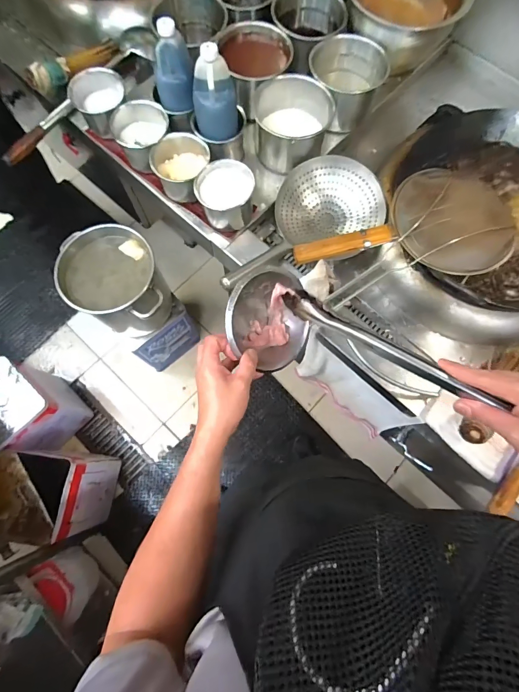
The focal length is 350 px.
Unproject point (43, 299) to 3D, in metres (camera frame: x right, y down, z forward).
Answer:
(-0.995, -0.212, 1.589)

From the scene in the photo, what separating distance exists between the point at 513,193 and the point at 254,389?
111.8 centimetres

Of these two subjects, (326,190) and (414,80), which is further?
(414,80)

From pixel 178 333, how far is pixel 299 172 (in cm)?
76.0

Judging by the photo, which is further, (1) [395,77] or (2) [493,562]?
(1) [395,77]

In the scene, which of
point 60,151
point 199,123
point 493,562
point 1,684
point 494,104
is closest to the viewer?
point 493,562

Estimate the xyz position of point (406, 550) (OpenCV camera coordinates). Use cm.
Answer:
(8.8, 12.3, 20.7)

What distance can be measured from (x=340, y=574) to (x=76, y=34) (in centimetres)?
145.5

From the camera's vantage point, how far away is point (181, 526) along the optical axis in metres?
0.372

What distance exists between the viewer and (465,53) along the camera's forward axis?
3.258 feet

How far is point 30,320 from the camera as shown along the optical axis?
62.21 inches

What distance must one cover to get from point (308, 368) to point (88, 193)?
1.394 m

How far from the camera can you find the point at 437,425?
670 millimetres

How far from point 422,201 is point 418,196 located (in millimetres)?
14

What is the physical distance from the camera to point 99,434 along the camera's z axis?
1.469 metres

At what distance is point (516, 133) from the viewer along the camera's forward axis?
0.740 metres

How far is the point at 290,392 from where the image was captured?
1.533 m

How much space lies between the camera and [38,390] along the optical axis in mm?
1153

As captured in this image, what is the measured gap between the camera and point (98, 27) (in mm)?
1018

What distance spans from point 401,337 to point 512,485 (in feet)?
1.143

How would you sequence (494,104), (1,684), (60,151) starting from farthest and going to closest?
(60,151) → (494,104) → (1,684)

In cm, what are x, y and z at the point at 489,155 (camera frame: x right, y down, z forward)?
(50.2, -41.6, 75.4)

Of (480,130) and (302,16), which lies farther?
(302,16)
